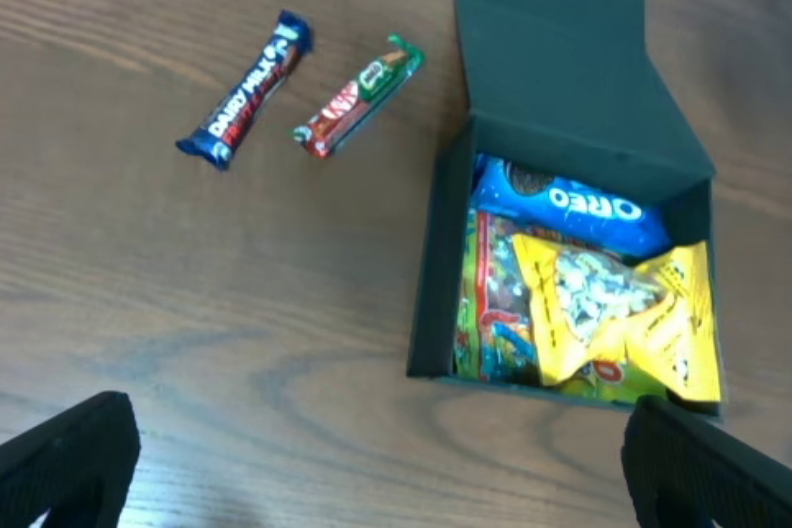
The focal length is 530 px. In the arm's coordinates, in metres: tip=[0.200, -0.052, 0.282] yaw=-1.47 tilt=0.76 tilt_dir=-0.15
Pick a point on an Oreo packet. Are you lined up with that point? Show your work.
Oreo packet: at (530, 197)
Where the gripper would land, going straight down: (278, 394)
Gap right in the picture ≈ 0.176 m
Gap up in the picture ≈ 0.143 m
Picture right, in the arm's axes = (cos(yaw), sin(yaw)) = (cos(-1.47), sin(-1.47)) = (0.101, -0.995)
Picture up, in the arm's axes = (-sin(yaw), cos(yaw)) = (0.995, 0.101)
Move = gap right × picture right + gap up × picture up = 0.176 × (0.101, -0.995) + 0.143 × (0.995, 0.101) = (0.160, -0.161) m
Goal = tip + move = (0.200, -0.052) + (0.160, -0.161) = (0.360, -0.213) m
Length of the move = √(0.160² + (-0.161)²) = 0.227 m
Lined up (within 0.02 m)? 0.227 ≥ 0.02, so no
